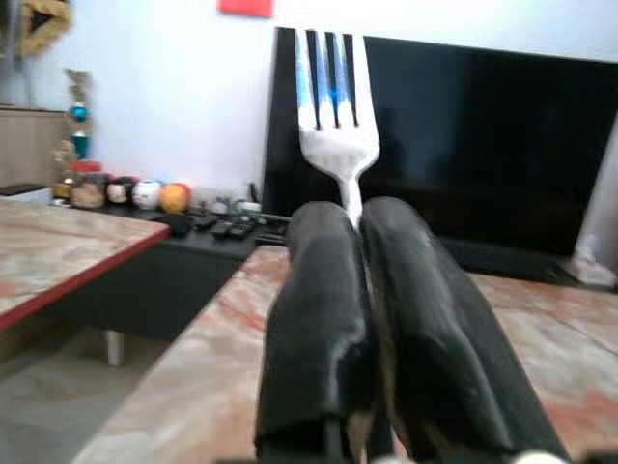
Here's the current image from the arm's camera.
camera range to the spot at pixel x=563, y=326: 22 in
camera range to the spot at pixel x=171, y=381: 14 in
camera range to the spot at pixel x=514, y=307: 24 in
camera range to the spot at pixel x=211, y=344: 17 in
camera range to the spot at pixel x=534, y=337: 21 in
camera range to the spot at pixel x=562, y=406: 15 in
